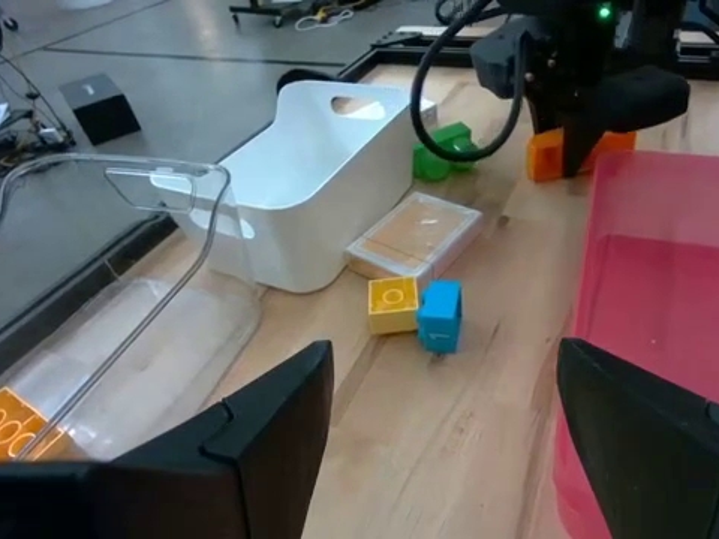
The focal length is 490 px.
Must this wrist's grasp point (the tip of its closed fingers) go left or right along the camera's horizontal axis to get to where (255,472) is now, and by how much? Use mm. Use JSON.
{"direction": "left", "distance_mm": 34}

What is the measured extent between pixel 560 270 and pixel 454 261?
0.254 ft

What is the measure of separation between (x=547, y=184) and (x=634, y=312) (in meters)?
0.161

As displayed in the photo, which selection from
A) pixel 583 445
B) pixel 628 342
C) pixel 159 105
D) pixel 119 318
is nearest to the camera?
pixel 583 445

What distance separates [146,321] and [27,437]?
0.109 metres

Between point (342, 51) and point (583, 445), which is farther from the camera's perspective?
point (342, 51)

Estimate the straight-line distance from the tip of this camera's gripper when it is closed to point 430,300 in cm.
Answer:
18.6

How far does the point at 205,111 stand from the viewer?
2880mm

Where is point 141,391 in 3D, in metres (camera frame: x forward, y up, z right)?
(0.321, -0.078, -0.138)

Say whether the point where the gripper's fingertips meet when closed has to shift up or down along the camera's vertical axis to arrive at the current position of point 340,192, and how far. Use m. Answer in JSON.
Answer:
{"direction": "up", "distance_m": 0.074}

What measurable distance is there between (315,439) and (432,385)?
204mm

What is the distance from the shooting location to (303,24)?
386.7 cm

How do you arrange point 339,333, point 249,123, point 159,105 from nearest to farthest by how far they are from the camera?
point 339,333 → point 249,123 → point 159,105

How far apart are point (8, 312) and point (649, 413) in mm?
429

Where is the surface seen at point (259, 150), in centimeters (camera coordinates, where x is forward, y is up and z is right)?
(44.8, 10.7, -8.9)

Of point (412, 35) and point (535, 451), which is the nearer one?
point (535, 451)

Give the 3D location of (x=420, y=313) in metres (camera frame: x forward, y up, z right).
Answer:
(0.287, -0.026, 0.036)

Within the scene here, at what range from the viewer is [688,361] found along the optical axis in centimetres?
26.3

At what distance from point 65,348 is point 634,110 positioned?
428 millimetres

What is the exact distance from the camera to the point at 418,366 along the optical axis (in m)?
0.297

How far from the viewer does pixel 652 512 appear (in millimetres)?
69

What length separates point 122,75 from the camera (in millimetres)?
3590

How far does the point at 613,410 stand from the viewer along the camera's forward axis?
79mm

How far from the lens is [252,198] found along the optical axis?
0.441m

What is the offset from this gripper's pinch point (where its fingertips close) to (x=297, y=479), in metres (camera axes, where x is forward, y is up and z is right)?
(-0.026, -0.015, -0.031)

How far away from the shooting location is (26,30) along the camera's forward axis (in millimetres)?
4339

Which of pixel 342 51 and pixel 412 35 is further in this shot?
pixel 342 51
